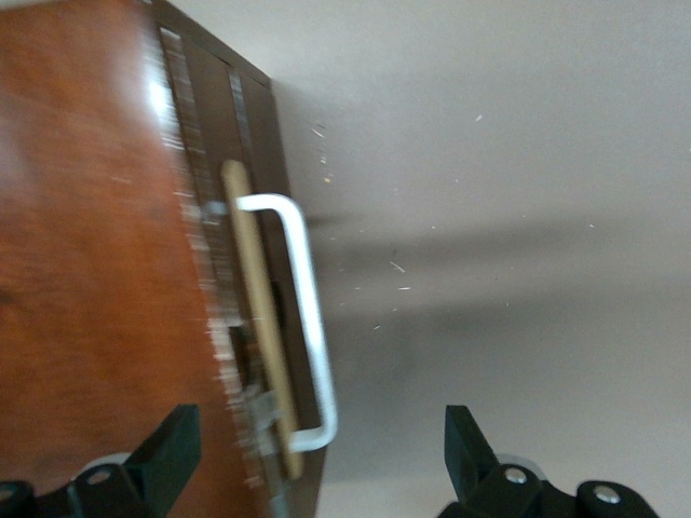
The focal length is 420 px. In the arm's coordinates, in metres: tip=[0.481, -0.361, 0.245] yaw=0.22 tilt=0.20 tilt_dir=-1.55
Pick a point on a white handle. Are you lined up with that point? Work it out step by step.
White handle: pixel (306, 439)
Spot straight below the gripper: (348, 255)
Offset right in the image ≈ -0.022 m
Offset up in the image ≈ -0.075 m
Image right, in the arm's axes = (cos(yaw), sin(yaw)) = (cos(0.22), sin(0.22)) = (0.976, 0.218)
Image up, in the arm's axes = (-sin(yaw), cos(yaw)) = (-0.218, 0.976)
Move = offset right × image right + offset up × image up = -0.022 × (0.976, 0.218) + (-0.075) × (-0.218, 0.976) = (-0.005, -0.078) m
Goal = tip + move = (0.481, -0.361) + (-0.005, -0.078) = (0.476, -0.439) m
Length of the move = √((-0.005)² + (-0.078)²) = 0.078 m
Lined up (within 0.02 m)? 0.078 ≥ 0.02, so no
